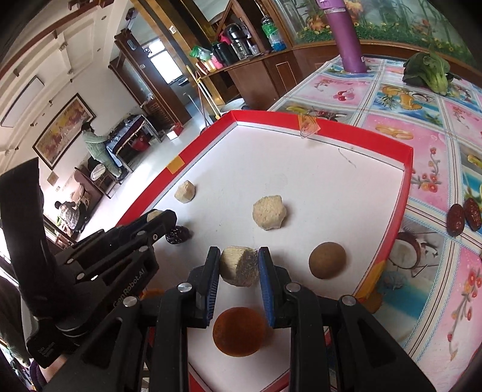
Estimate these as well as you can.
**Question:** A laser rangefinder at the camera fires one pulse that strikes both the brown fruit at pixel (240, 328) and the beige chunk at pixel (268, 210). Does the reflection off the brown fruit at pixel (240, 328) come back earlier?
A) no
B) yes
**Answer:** B

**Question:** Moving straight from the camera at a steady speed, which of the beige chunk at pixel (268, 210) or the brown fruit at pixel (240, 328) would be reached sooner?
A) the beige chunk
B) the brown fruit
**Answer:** B

